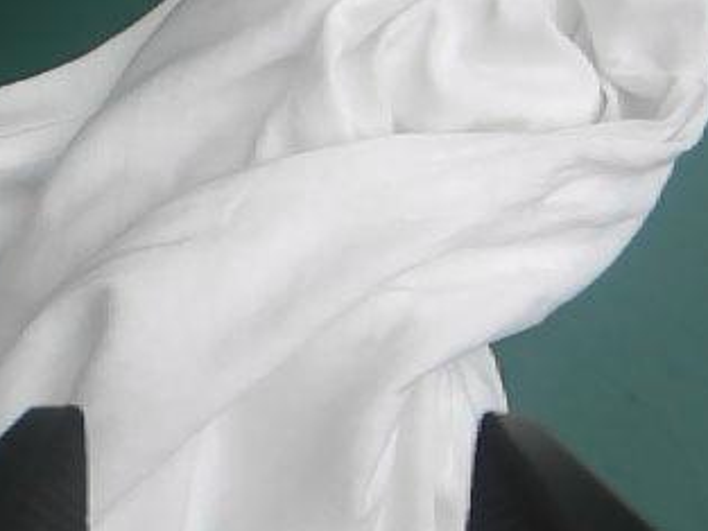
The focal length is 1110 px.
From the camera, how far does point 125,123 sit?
0.28 m

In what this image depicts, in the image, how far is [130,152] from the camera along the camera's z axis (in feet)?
0.92

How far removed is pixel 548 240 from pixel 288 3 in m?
0.09

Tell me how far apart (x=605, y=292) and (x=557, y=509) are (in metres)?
0.23

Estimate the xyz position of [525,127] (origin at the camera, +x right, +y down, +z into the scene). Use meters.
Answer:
(0.043, -0.035, 0.286)

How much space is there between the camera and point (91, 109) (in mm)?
301

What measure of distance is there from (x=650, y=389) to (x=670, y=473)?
0.078 feet

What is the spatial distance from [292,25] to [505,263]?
8.0 centimetres

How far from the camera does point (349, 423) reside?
28.2 cm

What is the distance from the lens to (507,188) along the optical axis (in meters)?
0.28

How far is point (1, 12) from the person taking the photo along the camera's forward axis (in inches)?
12.21

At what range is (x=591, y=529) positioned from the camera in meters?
0.10

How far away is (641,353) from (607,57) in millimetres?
88

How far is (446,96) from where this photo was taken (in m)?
0.28

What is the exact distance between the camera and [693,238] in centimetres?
32.9

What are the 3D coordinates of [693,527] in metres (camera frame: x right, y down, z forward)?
(0.094, 0.073, 0.330)

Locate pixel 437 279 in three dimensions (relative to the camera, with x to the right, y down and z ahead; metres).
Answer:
(0.021, 0.003, 0.282)
